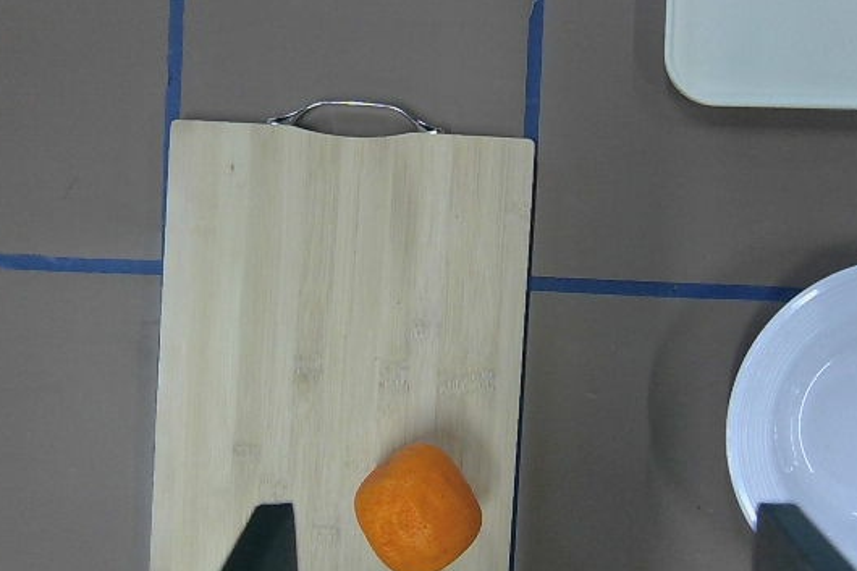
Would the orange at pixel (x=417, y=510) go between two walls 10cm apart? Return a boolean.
true
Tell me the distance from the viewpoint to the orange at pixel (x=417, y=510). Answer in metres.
approximately 0.428m
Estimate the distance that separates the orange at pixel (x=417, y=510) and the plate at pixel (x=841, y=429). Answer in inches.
approximately 11.3in
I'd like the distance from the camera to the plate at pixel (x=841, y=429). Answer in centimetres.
approximately 49.4cm
